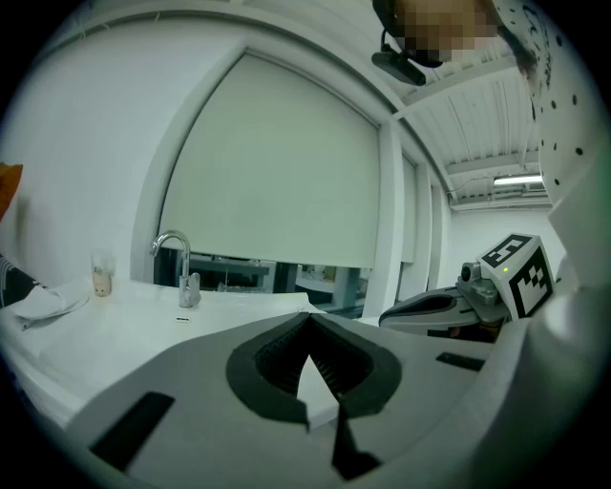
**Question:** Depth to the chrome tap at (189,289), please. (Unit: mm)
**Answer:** around 365 mm

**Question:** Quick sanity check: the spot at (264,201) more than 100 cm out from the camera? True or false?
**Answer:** false

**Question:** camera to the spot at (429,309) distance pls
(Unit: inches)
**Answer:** around 5.7 in

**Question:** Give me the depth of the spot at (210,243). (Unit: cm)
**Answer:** around 63.6 cm

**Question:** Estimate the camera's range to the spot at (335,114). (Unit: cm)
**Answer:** around 102.0 cm

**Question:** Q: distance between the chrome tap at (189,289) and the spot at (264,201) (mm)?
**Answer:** around 566 mm

